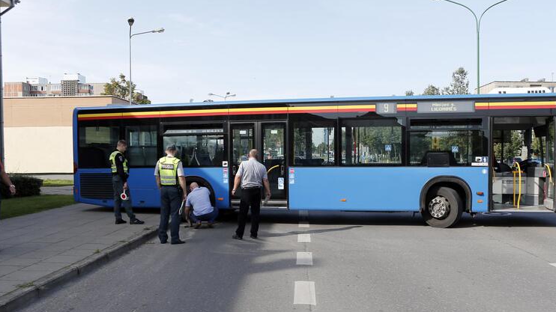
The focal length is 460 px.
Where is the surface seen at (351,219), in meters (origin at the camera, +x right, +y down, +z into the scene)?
(1.94, 1.70, 12.08)

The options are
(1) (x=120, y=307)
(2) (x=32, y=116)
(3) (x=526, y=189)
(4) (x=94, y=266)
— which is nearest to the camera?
(1) (x=120, y=307)

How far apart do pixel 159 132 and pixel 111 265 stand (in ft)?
18.3

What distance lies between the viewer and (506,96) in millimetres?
10212

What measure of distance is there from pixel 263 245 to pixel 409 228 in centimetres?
387

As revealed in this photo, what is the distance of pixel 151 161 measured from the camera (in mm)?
12032

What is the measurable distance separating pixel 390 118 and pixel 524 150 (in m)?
3.45

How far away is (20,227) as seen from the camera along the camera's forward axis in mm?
9866

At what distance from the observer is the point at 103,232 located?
925cm

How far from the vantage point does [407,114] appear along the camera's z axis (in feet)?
34.5

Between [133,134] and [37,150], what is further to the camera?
[37,150]

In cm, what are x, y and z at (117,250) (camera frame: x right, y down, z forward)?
(-262, 154, 747)

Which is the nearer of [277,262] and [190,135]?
[277,262]

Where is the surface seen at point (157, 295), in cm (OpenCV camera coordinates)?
(-139, 161, 526)

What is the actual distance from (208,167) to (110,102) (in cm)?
2659

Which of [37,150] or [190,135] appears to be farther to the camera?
[37,150]

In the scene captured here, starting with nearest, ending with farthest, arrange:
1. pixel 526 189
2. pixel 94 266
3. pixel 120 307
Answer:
pixel 120 307 < pixel 94 266 < pixel 526 189

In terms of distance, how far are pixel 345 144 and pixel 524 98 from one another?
4150 millimetres

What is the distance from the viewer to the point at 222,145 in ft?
37.4

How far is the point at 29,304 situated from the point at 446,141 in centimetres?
868

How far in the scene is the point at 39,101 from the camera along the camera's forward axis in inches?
1476

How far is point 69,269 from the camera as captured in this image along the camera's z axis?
6.07m

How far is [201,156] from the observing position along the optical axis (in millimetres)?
11558
